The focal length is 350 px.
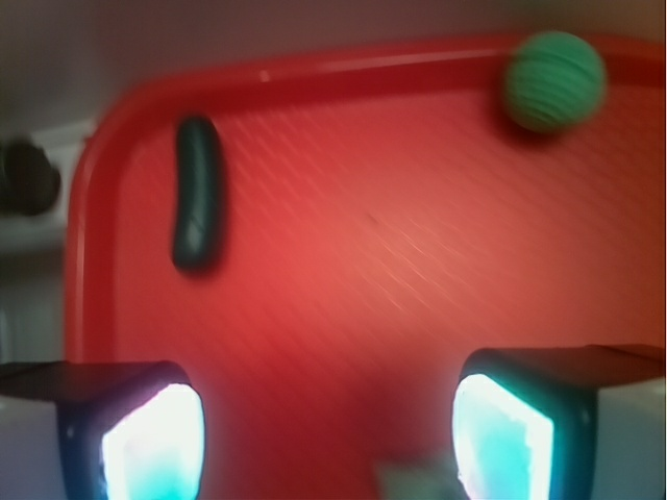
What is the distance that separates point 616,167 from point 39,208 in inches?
11.82

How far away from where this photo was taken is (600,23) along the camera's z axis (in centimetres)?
14.9

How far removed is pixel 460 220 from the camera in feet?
0.51

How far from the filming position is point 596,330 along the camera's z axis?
141 millimetres

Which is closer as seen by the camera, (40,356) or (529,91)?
(529,91)

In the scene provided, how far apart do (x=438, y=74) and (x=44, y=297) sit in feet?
0.80

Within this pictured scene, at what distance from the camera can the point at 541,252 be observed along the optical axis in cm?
14.9

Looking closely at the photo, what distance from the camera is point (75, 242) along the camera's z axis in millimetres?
165

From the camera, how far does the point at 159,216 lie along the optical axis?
176 millimetres

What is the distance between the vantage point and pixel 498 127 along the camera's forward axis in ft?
0.53

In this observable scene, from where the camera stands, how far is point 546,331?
0.472 feet

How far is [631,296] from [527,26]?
0.14m

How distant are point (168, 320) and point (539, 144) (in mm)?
198

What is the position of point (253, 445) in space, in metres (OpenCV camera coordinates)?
(-0.029, 0.086, 0.152)

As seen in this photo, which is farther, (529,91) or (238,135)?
(238,135)

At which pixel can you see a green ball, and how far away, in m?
[554, 79], 0.129 m

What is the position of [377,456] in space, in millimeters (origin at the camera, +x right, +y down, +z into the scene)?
(26, 87, 145)
